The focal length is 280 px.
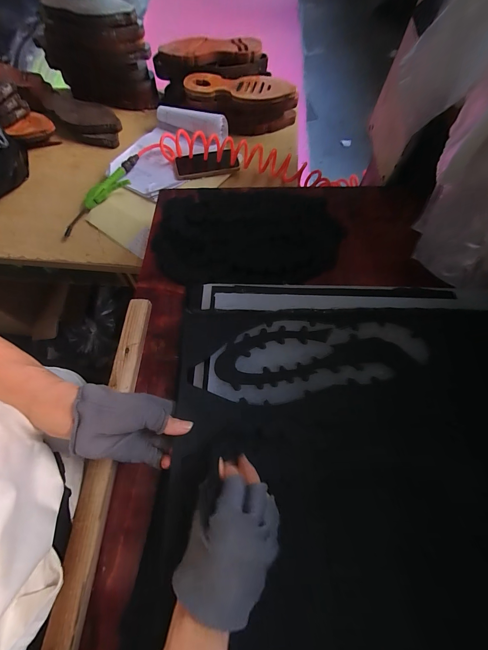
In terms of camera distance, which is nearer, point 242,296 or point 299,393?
point 299,393

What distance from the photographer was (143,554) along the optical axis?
1.047ft

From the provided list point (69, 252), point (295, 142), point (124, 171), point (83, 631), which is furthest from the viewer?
point (295, 142)

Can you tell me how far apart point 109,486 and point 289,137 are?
2.983ft

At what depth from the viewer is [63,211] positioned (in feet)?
2.072

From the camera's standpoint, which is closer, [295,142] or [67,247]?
[67,247]

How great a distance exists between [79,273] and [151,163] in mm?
349

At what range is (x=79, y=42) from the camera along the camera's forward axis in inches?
26.68

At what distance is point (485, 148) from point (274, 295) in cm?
25.2

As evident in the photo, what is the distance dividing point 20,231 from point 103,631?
2.500ft

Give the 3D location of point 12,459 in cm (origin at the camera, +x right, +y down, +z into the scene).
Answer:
(-20.4, 11.8, 22.3)

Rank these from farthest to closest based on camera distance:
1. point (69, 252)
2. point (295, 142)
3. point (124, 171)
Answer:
point (295, 142) > point (124, 171) > point (69, 252)

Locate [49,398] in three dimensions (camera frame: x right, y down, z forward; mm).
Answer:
(-198, 75, 262)

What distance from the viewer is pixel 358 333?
0.373 meters

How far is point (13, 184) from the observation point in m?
0.635

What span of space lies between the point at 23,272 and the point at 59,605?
0.745m

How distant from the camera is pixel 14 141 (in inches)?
26.11

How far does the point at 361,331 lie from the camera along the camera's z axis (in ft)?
1.232

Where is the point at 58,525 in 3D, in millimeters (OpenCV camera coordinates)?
(-223, 241, 309)

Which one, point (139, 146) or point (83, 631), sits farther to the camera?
point (139, 146)

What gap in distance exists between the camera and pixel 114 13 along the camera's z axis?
0.617 m

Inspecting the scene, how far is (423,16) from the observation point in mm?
436

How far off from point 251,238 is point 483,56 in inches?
12.30
